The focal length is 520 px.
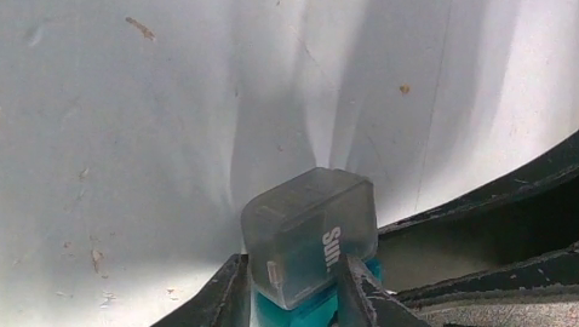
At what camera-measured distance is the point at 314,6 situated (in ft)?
0.50

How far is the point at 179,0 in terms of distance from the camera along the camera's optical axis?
125mm

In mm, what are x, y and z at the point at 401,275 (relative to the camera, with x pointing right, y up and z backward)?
(38, -38, -172)

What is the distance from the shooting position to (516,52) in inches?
9.17

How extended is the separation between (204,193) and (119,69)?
3.9 centimetres

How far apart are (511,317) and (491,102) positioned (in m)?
0.12

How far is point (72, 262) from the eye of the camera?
121 mm

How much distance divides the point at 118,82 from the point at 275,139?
1.95 inches

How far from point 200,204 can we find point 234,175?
13mm

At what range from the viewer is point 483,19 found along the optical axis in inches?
8.25

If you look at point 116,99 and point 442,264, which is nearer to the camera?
point 116,99

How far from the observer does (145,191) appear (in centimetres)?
13.0

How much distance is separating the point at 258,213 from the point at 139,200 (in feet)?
0.11

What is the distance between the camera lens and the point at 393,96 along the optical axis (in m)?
0.18

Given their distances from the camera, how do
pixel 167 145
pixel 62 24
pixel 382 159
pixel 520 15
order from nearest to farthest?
pixel 62 24 < pixel 167 145 < pixel 382 159 < pixel 520 15

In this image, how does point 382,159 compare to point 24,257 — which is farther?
point 382,159

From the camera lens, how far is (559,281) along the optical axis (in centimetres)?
12.6

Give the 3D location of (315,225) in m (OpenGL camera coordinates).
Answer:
(0.007, -0.017, -0.140)

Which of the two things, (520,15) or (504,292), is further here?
(520,15)

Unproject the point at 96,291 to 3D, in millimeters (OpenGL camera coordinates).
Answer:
(-47, -31, -127)

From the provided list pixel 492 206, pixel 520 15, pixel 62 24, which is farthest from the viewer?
pixel 520 15

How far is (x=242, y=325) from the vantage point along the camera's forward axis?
4.25 inches

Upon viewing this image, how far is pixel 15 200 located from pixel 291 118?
77 mm
